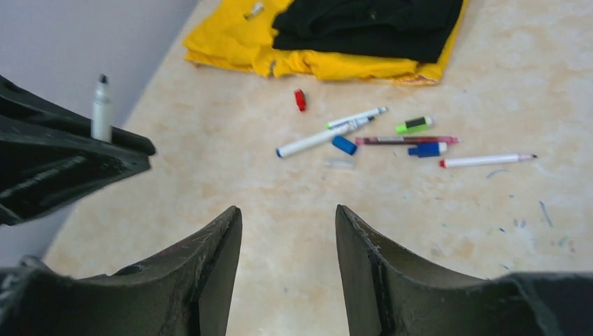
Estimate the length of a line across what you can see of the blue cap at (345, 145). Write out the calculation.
Real size ≈ 3.3 cm
Edges: (333, 138), (355, 151)
Apparent size = √((355 − 333)² + (151 − 138)²) = 26 px
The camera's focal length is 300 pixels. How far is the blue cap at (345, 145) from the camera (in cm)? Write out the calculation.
Distance from the camera = focal length × real size ÷ apparent size = 300 × 3.3 ÷ 26 = 38.1 cm
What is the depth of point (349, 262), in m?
0.112
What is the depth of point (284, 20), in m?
0.483
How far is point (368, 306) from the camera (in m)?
0.085
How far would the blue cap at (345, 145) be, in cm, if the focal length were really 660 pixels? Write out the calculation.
Distance from the camera = focal length × real size ÷ apparent size = 660 × 3.3 ÷ 26 = 83.8 cm
